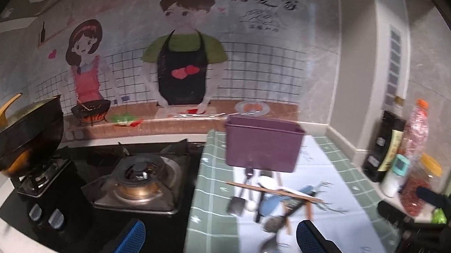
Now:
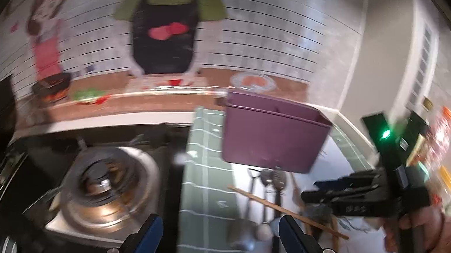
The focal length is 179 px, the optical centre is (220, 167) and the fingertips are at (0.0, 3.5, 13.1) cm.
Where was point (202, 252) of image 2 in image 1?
[207, 214]
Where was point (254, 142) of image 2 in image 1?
[249, 150]
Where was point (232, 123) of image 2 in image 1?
[231, 137]
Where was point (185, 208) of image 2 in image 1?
[198, 188]
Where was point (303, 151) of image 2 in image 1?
[285, 153]
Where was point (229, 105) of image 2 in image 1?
[227, 125]
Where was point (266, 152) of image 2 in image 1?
[258, 156]
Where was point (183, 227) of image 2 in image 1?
[196, 199]
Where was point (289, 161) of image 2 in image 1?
[276, 162]
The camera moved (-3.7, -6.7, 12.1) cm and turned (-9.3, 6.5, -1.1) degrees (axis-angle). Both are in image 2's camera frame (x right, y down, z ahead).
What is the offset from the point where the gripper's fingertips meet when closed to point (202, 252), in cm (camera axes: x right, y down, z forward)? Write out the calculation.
Match in image 1: (207, 214)
Lens distortion: too large to triangulate
Depth by eye ≈ 18.8 cm
Right of the camera ≈ -2.1 cm
Down from the camera ≈ 9.8 cm
Offset = (right, down, depth) - fingertips = (-2.1, 9.8, 18.8) - (0.0, 3.5, 13.1) = (-2.1, 6.3, 5.7) cm
Between the fingers? no
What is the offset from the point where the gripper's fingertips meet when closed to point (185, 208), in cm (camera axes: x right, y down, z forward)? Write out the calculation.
Match in image 1: (198, 188)
Lens distortion: small
With the camera's turn undone = (198, 188) rotated by (9.3, -6.5, 1.1) degrees = (177, 158)
Disparity in y = 158 - 208 = -50 px
Pixels from centre = 158 - 167 = -9 px
Depth = (focal length × move down - pixels from centre × move ahead) / disparity = (179 × (-6.7) - (-9) × 12.1) / (-50) = (-1199.3 - (-108.9)) / (-50) = -1090.4 / (-50) = 21.8 cm
Right of the camera ≈ -4.3 cm
Down from the camera ≈ 5.2 cm
Offset = (right, down, depth) - fingertips = (-4.3, 5.2, 21.8) - (0.0, 3.5, 13.1) = (-4.3, 1.7, 8.7) cm
Between the fingers? no
